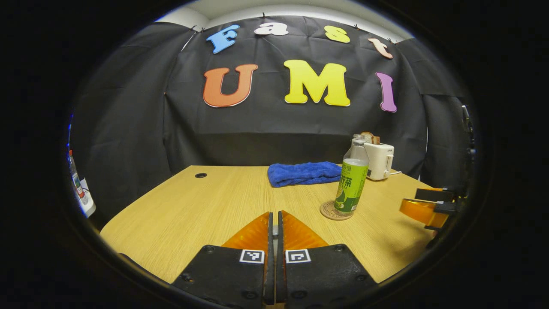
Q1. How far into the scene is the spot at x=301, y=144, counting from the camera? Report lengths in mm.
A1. Approx. 623 millimeters

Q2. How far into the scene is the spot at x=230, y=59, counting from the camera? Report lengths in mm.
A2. Approx. 558 millimeters

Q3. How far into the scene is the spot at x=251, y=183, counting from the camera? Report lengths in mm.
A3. Approx. 470 millimeters

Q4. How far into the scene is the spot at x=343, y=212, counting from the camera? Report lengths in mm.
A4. Approx. 258 millimeters

